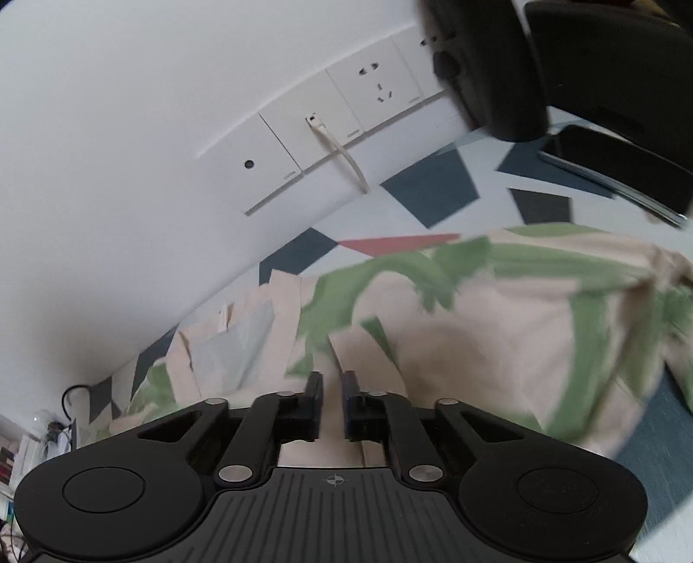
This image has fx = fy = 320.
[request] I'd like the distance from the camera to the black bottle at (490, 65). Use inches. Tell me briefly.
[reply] The depth of the black bottle at (490, 65) is 9.5 inches.
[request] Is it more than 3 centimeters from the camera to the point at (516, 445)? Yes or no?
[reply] Yes.
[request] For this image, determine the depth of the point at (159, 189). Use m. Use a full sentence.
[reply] From where the picture was taken, the point at (159, 189) is about 0.336 meters away.
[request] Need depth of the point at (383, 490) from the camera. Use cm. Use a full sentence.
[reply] The camera is separated from the point at (383, 490) by 5.3 centimeters.
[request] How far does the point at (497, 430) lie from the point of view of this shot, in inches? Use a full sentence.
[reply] The camera is separated from the point at (497, 430) by 2.8 inches.
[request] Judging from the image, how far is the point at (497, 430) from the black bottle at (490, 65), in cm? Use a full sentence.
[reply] The direct distance between the point at (497, 430) and the black bottle at (490, 65) works out to 34.9 centimeters.
